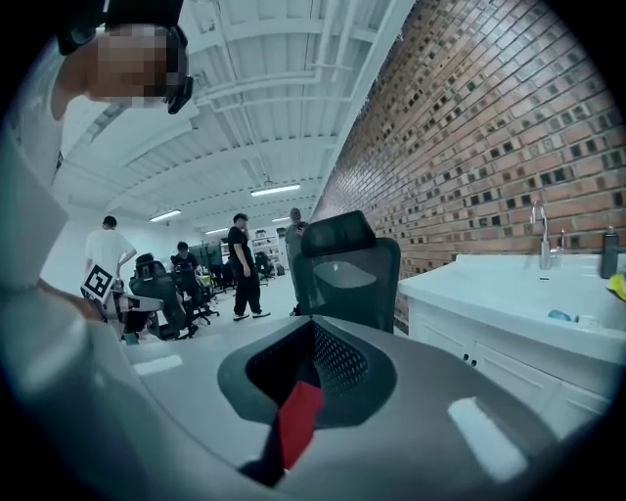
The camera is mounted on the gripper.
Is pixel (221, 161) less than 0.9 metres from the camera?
No.
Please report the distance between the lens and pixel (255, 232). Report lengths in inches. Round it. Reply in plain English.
Relative to the camera, pixel (255, 232) sits at a depth of 191 inches.
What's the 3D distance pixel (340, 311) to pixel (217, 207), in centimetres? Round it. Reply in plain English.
Measured in 3D, the distance from pixel (340, 311) to pixel (217, 207) is 517 centimetres.
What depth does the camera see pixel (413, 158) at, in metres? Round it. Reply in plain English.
The camera is separated from pixel (413, 158) by 0.87 metres.
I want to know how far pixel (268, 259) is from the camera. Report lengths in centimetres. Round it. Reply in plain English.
Pixel (268, 259) has a depth from the camera of 501 centimetres.
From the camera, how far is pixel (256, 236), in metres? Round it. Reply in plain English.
From the lens, pixel (256, 236) is about 4.84 metres away.
